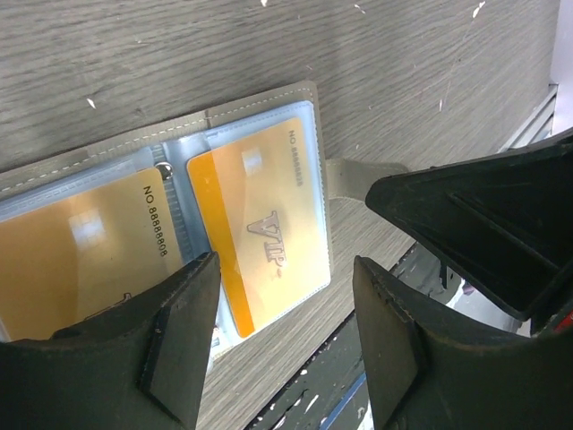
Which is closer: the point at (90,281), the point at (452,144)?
the point at (90,281)
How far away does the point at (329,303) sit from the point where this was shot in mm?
around 236 millimetres
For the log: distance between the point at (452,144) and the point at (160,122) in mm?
around 265 millimetres
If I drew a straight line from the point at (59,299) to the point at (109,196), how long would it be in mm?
around 34 millimetres
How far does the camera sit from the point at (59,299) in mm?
around 117 millimetres
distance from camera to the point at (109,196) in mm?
around 122 millimetres
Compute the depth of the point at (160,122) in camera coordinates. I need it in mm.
around 133 millimetres
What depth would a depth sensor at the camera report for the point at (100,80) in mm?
around 116 millimetres
